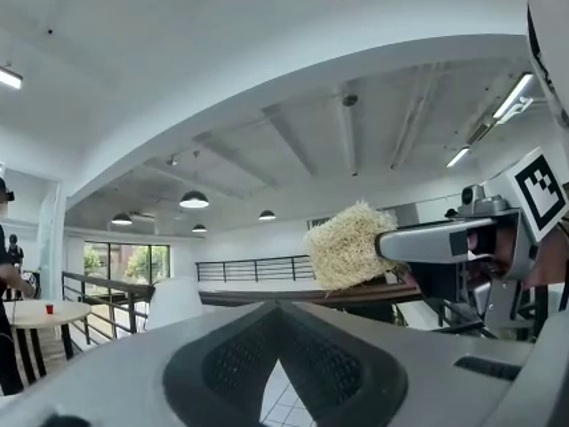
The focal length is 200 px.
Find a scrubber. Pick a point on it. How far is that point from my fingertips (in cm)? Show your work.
Where the fingertips would meet: at (289, 295), depth ~ 11.0 cm
Scrubber: at (352, 244), depth ~ 17.9 cm
Ahead = object depth - fingertip depth = 17.9 - 11.0 = 6.9 cm
Right of the fingertips ~ 6.4 cm
Down from the fingertips ~ -1.6 cm
Distance = sqrt(ahead**2 + right**2 + down**2) = sqrt(6.9**2 + 6.4**2 + (-1.6)**2) = 9.5 cm
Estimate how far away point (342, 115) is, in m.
3.48
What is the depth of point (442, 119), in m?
3.52
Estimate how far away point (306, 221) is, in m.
6.55
